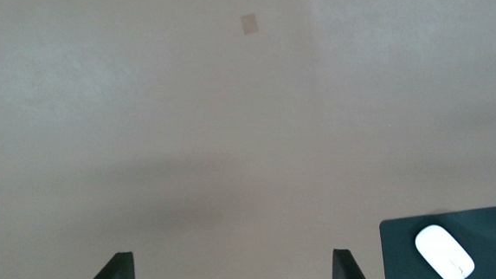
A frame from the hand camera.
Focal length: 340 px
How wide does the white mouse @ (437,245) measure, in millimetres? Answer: 58 millimetres, roughly.
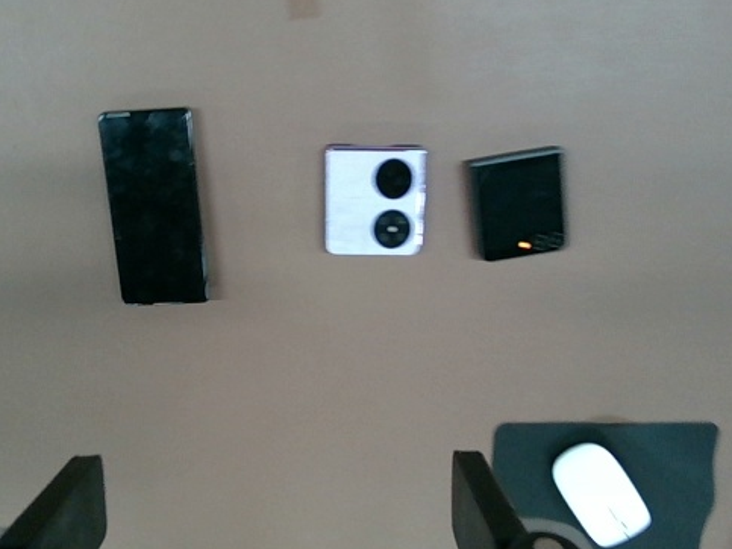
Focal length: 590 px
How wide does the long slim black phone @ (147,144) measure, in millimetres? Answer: 71 millimetres, roughly.
